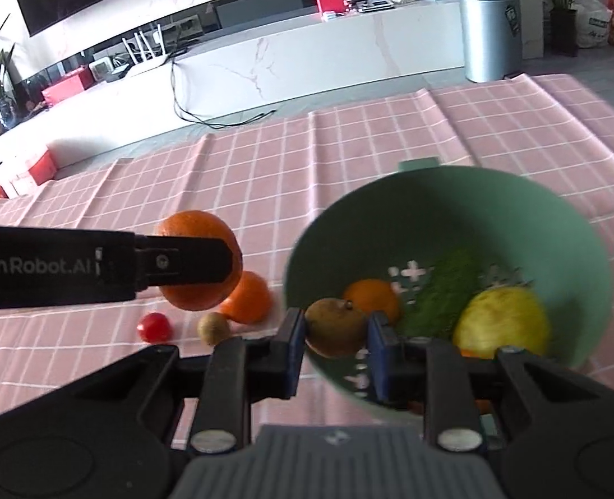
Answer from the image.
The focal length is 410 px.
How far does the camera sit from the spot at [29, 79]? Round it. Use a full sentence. The spot at [29, 79] sits 1.83 m from the camera.
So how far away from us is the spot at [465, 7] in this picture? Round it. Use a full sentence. Looking through the camera, the spot at [465, 7] is about 1.32 m away.
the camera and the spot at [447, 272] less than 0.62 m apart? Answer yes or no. yes
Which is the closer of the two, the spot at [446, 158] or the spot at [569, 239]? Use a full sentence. Of the spot at [446, 158] and the spot at [569, 239], the lower depth value goes to the spot at [569, 239].
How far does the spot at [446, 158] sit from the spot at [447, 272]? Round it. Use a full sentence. Measured point to point, the spot at [447, 272] and the spot at [446, 158] are 0.21 m apart.
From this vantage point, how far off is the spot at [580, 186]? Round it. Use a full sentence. From where the picture was taken, the spot at [580, 186] is about 0.35 m away.
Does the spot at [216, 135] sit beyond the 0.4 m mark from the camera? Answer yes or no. yes
